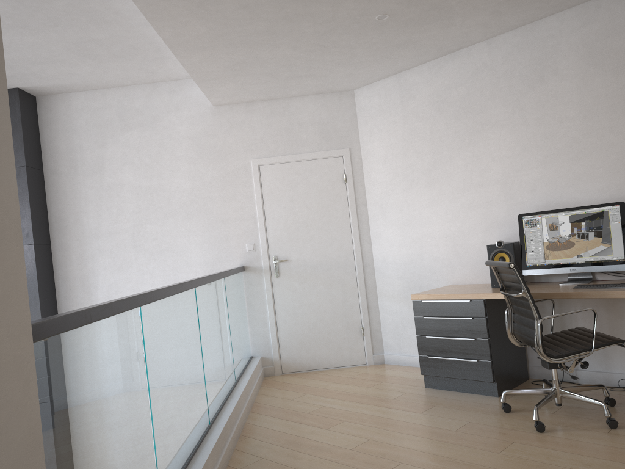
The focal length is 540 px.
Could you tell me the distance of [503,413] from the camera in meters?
3.51

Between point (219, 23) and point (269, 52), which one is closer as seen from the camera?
point (219, 23)

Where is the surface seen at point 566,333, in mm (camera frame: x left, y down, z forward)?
(-1669, 647, 3554)

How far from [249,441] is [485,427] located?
1.49m

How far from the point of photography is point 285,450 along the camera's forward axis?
10.8 feet

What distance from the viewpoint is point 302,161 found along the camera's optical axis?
17.5ft

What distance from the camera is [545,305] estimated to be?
412 centimetres

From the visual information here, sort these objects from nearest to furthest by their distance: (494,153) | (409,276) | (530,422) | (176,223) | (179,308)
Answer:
(179,308) < (530,422) < (494,153) < (409,276) < (176,223)

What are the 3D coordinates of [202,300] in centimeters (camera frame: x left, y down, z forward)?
(70, 42, 346)

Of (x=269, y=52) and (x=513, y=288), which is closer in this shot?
(x=513, y=288)

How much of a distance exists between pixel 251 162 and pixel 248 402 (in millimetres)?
2337

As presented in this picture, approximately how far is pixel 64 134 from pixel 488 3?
408cm

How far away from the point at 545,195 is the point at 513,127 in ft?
1.92

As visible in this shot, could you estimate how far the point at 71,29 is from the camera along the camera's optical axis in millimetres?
3987

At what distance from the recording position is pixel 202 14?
332 cm

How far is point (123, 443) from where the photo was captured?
1960 millimetres

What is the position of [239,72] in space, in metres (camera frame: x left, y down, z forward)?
(0.60, -1.33, 4.44)

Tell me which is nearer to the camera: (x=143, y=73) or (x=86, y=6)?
(x=86, y=6)

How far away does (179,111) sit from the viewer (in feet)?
17.6

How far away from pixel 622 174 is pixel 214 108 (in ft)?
11.8

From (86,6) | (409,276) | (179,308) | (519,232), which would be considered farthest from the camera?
(409,276)

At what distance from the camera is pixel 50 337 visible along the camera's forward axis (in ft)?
4.90

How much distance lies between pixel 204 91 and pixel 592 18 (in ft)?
10.3
